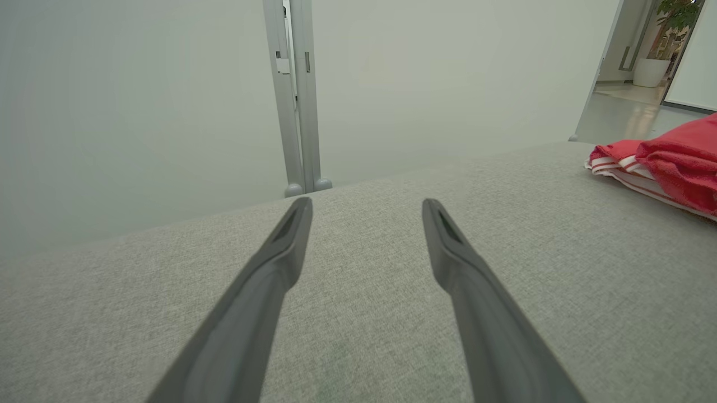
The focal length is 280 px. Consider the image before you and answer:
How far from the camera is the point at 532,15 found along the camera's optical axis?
0.673 metres

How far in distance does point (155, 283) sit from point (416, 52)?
60.8 cm

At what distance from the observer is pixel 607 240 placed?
22.3 cm

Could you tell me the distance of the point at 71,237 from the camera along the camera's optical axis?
18.41 inches

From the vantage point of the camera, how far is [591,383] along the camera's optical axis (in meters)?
0.126

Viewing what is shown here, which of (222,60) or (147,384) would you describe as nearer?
(147,384)

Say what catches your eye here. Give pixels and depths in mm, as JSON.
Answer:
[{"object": "partition post", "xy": [296, 101], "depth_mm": 538}]

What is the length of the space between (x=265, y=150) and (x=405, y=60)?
0.354m

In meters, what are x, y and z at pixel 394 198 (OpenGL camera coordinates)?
(0.038, -0.007, -0.290)

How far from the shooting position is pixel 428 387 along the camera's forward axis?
4.94 inches

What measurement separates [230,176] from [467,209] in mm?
457

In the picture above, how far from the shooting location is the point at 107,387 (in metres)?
0.122

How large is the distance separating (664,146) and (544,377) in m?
0.367

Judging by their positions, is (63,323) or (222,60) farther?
(222,60)

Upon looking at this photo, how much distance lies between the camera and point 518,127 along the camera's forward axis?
32.94 inches

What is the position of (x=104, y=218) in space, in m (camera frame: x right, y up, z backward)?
(-0.459, -0.046, -0.478)

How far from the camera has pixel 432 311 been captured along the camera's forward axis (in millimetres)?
162

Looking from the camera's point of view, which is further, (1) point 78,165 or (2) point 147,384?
(1) point 78,165
